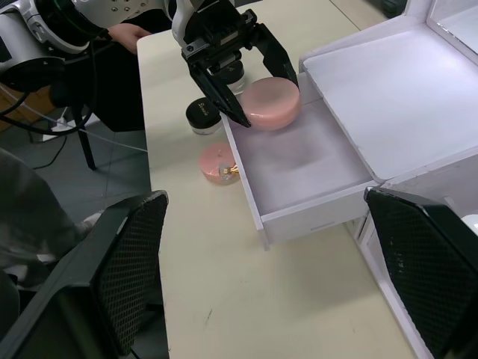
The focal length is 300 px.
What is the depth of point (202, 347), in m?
0.273
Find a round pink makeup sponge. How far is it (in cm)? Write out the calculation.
Position in the image: (271, 104)
Edge pixels: (245, 113), (299, 93)
Span in the image = sqrt((299 - 245)^2 + (113 - 93)^2) = 58 px
Actual span ≈ 4.9 cm
Depth = focal length * actual span / span in the image = 300 * 4.9 / 58 = 25.3 cm
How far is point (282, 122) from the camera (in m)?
0.251
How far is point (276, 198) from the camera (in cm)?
26.1
